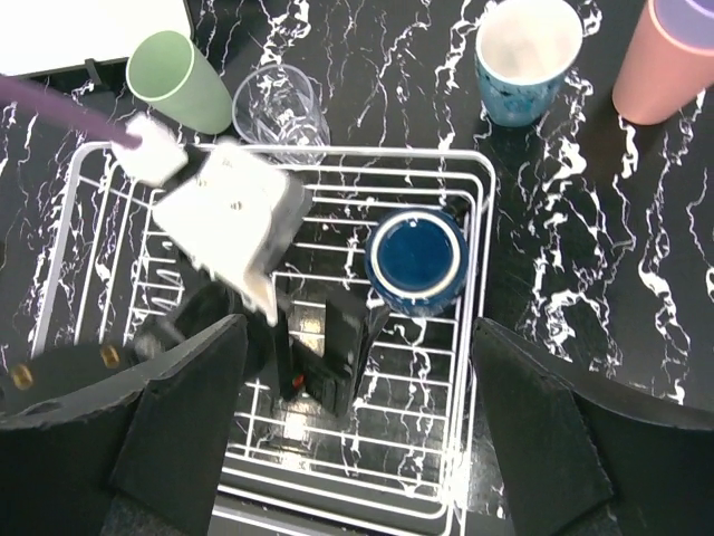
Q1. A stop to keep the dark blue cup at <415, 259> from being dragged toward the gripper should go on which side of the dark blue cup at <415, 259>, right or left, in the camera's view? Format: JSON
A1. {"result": "left"}

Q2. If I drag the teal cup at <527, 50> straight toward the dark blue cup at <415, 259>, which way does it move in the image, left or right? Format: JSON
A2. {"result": "left"}

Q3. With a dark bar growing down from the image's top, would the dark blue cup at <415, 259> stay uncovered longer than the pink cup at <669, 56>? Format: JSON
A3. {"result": "yes"}

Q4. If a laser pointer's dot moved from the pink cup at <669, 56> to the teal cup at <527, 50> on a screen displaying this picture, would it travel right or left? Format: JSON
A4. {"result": "left"}

